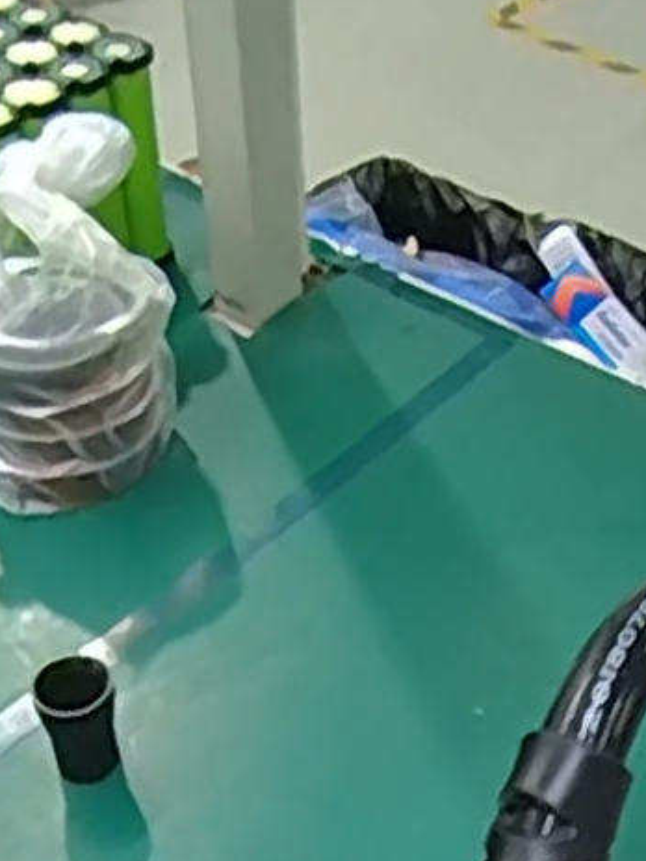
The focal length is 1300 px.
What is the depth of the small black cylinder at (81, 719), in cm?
54.3
